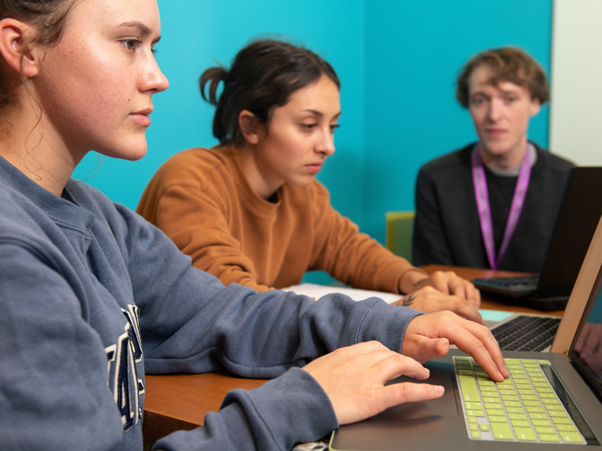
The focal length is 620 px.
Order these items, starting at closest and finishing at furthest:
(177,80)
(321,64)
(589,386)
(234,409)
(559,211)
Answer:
(234,409) < (589,386) < (559,211) < (321,64) < (177,80)

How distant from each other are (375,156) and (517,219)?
3.62ft

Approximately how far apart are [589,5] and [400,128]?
1007 millimetres

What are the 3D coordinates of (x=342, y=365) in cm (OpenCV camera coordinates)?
(4, 15, 66)

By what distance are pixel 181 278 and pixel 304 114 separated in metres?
0.79

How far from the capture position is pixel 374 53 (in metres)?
3.18

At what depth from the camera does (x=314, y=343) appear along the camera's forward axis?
833 millimetres

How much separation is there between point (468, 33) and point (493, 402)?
8.37 ft

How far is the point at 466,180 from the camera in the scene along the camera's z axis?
238cm

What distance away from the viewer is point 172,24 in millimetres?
1964

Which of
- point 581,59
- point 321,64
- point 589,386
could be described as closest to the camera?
point 589,386

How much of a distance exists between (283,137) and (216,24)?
30.9 inches

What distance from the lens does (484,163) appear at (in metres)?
2.40

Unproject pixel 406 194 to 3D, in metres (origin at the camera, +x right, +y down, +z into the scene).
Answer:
(0.54, -0.16, 3.16)

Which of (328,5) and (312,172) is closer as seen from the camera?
(312,172)

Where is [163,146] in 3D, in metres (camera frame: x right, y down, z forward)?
(-0.44, -0.25, 2.01)

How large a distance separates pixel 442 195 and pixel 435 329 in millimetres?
1671

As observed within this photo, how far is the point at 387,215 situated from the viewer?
9.09 feet

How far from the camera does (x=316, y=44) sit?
9.21ft

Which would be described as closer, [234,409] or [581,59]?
[234,409]

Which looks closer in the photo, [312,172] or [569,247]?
[569,247]

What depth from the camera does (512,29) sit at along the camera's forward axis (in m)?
2.75

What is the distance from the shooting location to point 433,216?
2.39 meters
